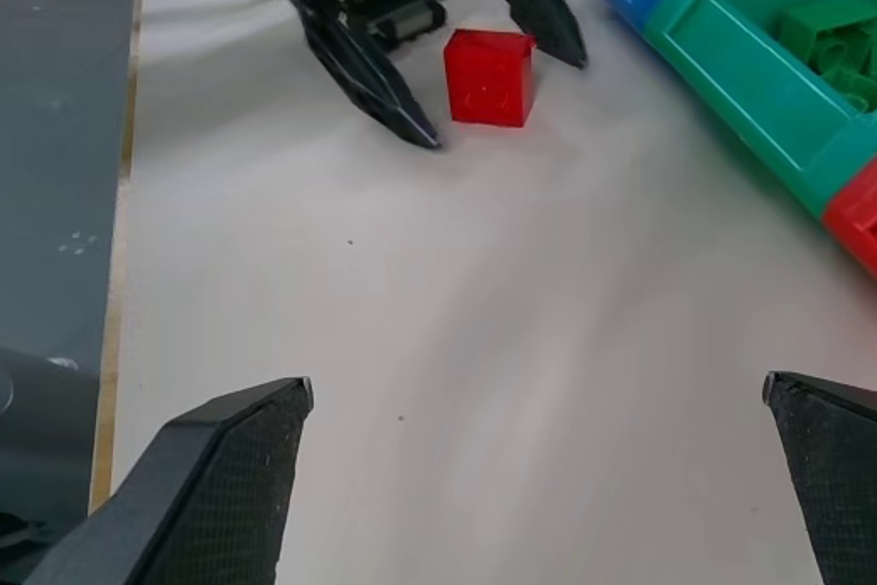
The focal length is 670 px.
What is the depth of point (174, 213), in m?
0.262
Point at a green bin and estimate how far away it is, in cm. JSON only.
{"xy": [715, 22], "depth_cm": 23.8}
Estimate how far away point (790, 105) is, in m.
0.212
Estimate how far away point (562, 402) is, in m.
0.195
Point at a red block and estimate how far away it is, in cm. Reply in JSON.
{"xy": [488, 64], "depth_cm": 25.5}
